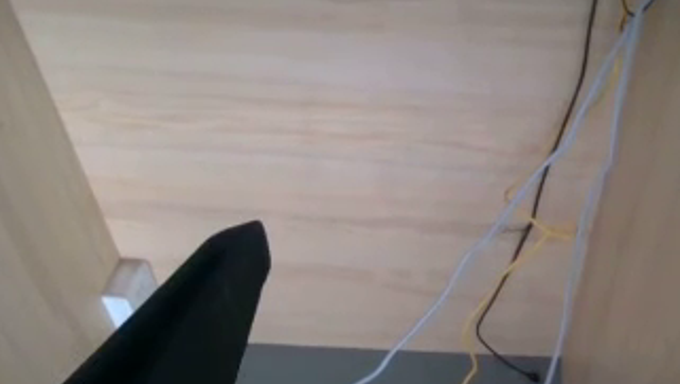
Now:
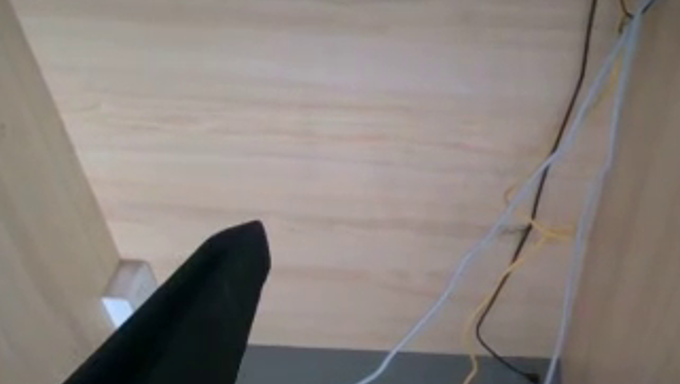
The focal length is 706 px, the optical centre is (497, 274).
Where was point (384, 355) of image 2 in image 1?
[384, 354]
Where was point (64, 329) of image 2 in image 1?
[64, 329]
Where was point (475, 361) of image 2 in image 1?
[475, 360]
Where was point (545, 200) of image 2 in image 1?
[546, 199]
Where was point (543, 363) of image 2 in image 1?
[544, 362]
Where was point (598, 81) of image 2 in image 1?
[599, 80]
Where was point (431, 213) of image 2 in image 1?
[431, 211]
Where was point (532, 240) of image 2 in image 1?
[533, 239]
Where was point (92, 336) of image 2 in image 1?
[92, 335]
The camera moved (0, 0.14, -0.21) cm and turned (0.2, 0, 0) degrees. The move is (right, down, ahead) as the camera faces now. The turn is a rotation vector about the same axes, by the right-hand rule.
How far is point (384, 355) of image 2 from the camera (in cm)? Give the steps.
In image 1: (384, 354)
Lens distortion: small
Corrected for the turn = (384, 354) rotated by (-0.2, 0, 0) degrees = (384, 356)
Parallax in y = 356 - 355 = 1 px, too small to triangulate
Depth by eye: about 126.9 cm
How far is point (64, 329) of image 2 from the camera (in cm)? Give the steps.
In image 1: (64, 329)
Lens distortion: small
Corrected for the turn = (64, 329) rotated by (-0.2, 0, 0) degrees = (64, 331)
Parallax in y = 331 - 329 = 2 px, too small to triangulate
Depth by eye: about 96.9 cm
